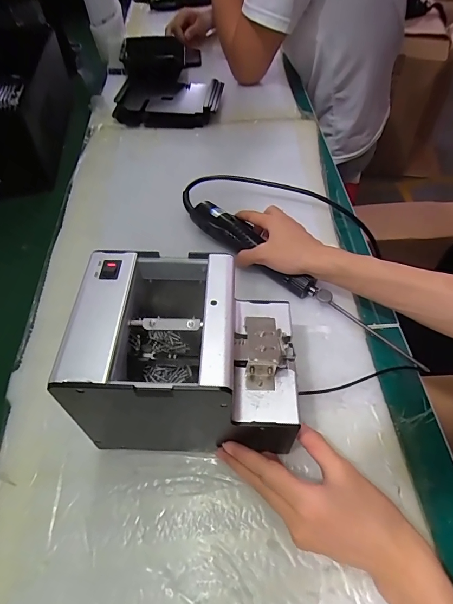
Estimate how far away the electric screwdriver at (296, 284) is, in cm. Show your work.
Edges: (189, 206), (429, 370)
Actual span across the line of sight ≈ 36.3 cm
Apparent span = √((429 - 189)² + (370 - 206)²) = 291 px
Focal length ≈ 380 px
Depth = focal length × actual span / apparent span = 380 × 36.3 / 291 = 47.4 cm
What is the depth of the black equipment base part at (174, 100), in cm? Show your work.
Edges: (114, 103), (220, 102)
Actual span across the line of sight ≈ 20.9 cm
Apparent span = √((220 - 114)² + (103 - 102)²) = 106 px
Depth = focal length × actual span / apparent span = 380 × 20.9 / 106 = 74.9 cm
